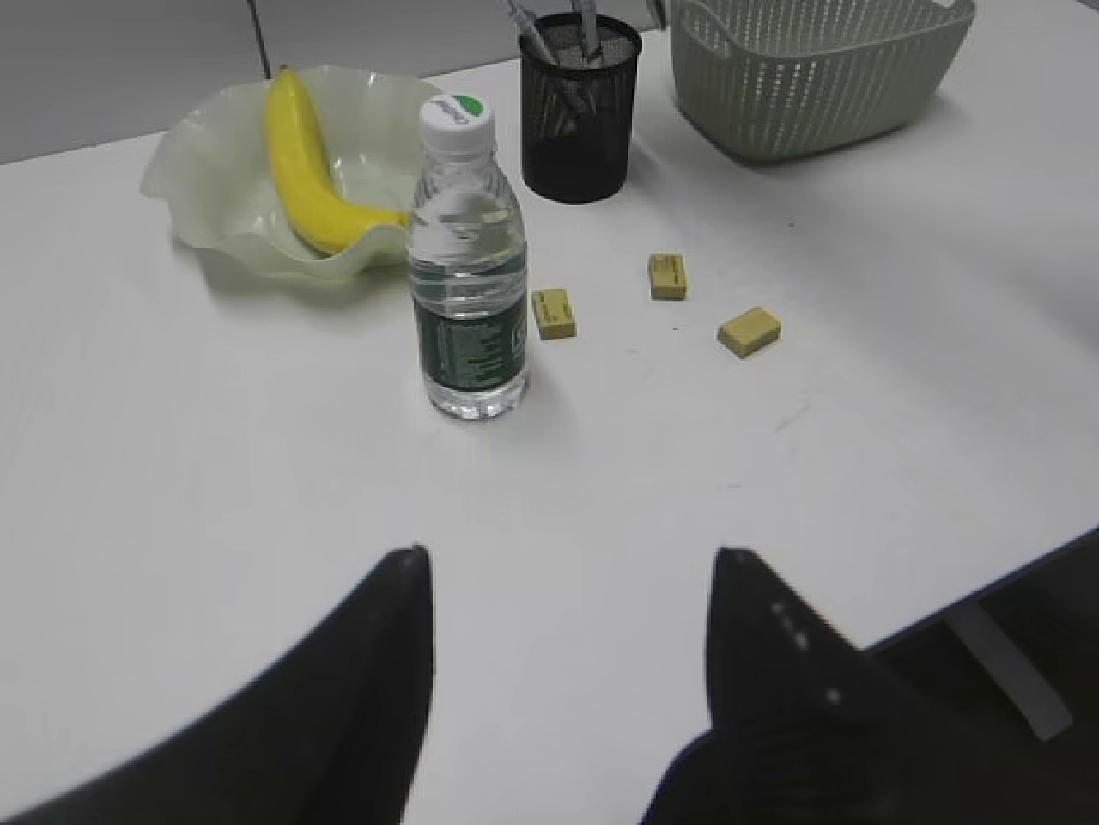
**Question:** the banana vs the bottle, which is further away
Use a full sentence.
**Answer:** Of the pair the banana and the bottle, the one farther out is the banana.

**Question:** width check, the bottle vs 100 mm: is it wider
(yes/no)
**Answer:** no

